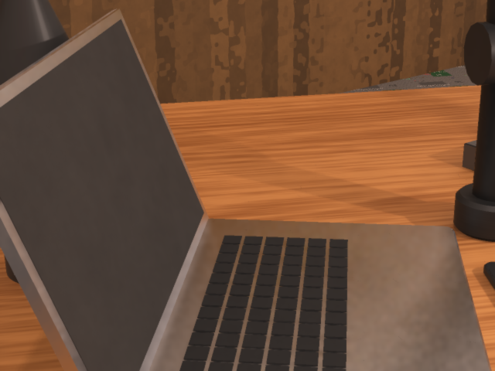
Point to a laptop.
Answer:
[189, 273]

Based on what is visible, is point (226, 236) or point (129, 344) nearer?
point (129, 344)

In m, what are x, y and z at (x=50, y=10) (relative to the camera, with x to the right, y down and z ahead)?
(-0.153, -0.137, 0.680)

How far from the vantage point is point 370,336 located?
24.57 inches

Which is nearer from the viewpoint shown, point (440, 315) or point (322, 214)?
point (440, 315)

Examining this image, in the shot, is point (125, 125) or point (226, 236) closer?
point (125, 125)

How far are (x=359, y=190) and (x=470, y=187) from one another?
132 mm

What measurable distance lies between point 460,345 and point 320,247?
183mm

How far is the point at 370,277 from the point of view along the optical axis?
0.709 m

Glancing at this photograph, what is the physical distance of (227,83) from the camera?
3287 mm

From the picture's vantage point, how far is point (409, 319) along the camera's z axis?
64.6 cm

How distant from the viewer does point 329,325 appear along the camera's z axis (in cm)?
64.0

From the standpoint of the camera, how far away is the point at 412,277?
2.325 ft

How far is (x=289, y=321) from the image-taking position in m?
0.644

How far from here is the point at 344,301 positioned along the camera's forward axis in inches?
26.39

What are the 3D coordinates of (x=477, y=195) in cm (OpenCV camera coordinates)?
(21.3, 1.0, 80.7)

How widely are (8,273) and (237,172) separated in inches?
12.50

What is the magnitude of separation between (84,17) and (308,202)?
6.985 feet
